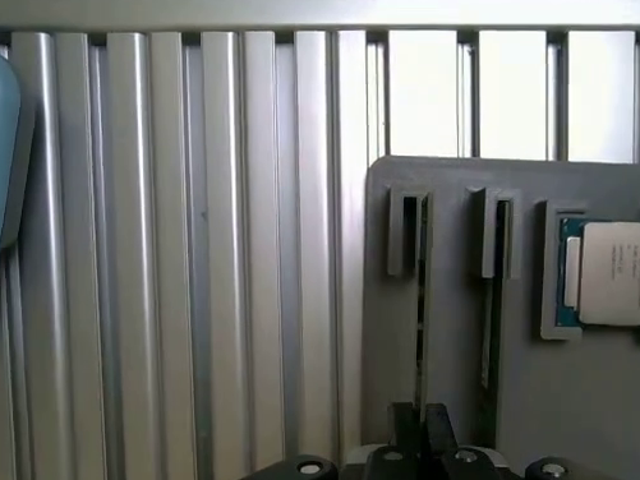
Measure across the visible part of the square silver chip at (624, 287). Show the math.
True size ≈ 4.1 cm
Edge pixels: (623, 326), (628, 223)
Apparent size = √((628 − 623)² + (326 − 223)²) = 103 px
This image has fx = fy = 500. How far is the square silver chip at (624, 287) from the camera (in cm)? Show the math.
Distance = focal length × true size ÷ apparent size = 500 × 4.1 ÷ 103 = 19.9 cm
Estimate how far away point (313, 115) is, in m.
0.22
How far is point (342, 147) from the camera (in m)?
0.22
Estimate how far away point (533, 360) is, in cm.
21.4
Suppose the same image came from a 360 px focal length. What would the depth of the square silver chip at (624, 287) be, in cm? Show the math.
Distance = focal length × true size ÷ apparent size = 360 × 4.1 ÷ 103 = 14.3 cm
